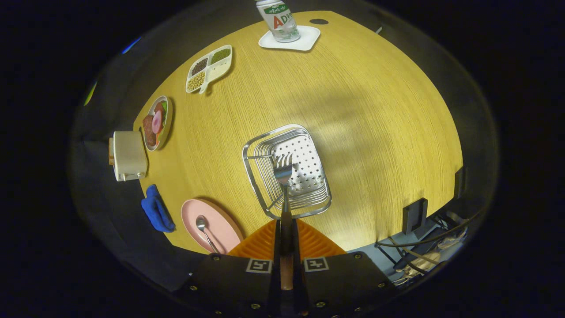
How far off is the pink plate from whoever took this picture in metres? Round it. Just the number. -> 0.29
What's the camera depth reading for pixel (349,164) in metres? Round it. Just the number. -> 0.22
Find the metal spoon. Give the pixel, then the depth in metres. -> (201,226), 0.29 m
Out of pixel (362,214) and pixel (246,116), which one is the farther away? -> pixel (246,116)
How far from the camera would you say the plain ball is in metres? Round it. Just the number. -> plain ball not visible
